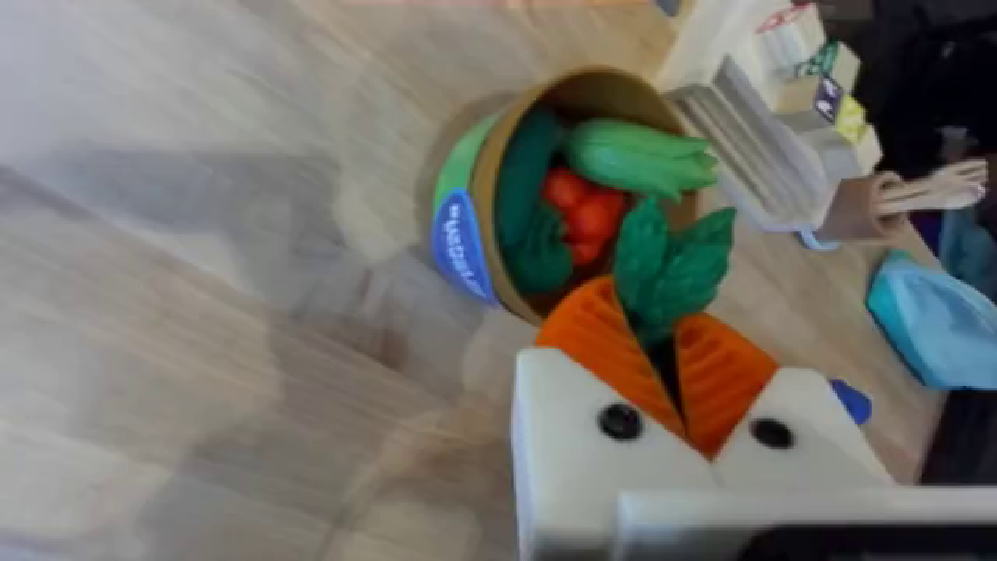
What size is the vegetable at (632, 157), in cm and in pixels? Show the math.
Physical size ≈ 8.2 cm
Edges: (565, 142), (716, 176)
Size in pixels = √((716 - 565)² + (176 - 142)²) = 155 px
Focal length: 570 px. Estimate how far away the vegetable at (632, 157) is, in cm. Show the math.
Distance = focal length · physical size / size in pixels = 570 · 8.2 / 155 = 30.2 cm
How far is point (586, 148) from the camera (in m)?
0.31
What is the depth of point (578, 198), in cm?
32.3
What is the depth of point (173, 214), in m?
0.28
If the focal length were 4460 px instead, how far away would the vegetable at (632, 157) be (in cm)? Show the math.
Distance = focal length · physical size / size in pixels = 4460 · 8.2 / 155 = 235.9 cm
